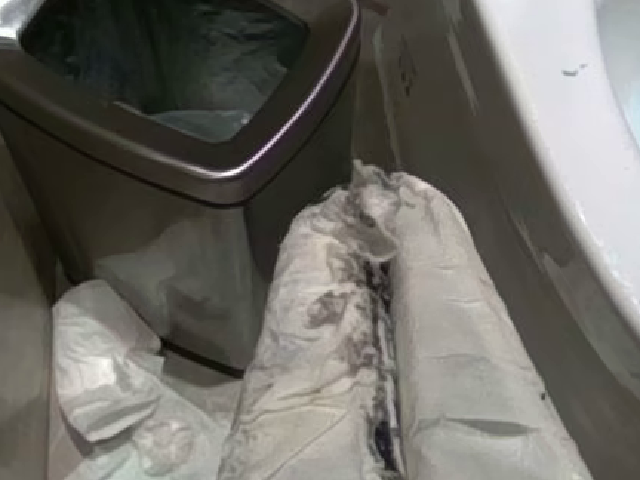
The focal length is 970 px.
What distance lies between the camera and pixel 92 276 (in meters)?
0.771

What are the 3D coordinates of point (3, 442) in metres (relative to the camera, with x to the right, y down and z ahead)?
(-0.208, 0.133, 0.629)

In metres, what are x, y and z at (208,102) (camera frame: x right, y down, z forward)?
(-0.085, -0.106, 0.743)

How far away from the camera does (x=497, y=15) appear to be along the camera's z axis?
1.495 feet

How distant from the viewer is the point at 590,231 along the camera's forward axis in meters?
0.397

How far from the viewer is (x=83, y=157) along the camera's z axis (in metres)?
0.589

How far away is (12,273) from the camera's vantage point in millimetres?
705

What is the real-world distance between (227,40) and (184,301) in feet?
0.626

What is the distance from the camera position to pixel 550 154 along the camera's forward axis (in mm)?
416

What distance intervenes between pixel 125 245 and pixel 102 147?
12.2 cm

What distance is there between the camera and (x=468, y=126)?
0.487 m

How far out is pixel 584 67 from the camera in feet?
1.447

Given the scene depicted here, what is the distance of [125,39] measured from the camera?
2.325 feet

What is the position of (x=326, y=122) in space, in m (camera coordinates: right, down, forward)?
(0.005, -0.074, 0.602)
